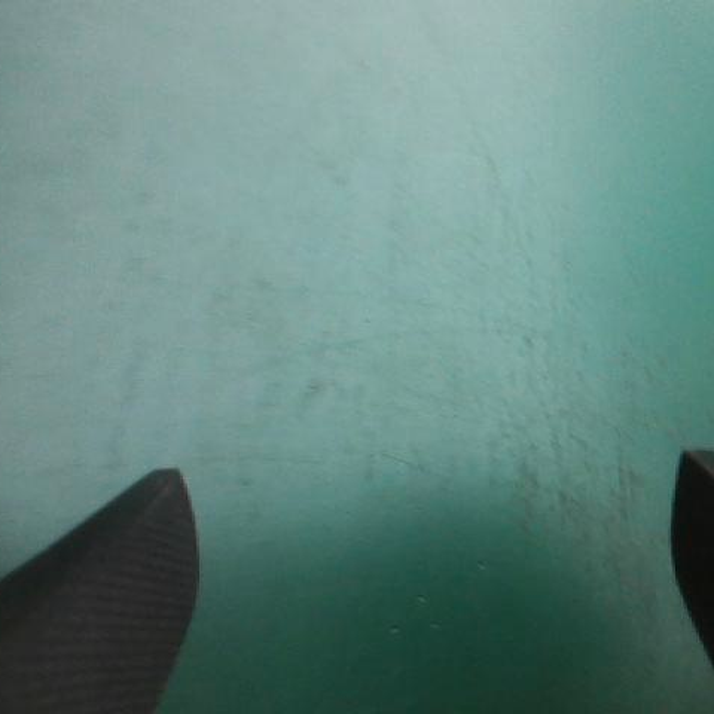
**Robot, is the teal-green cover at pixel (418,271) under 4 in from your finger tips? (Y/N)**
N.

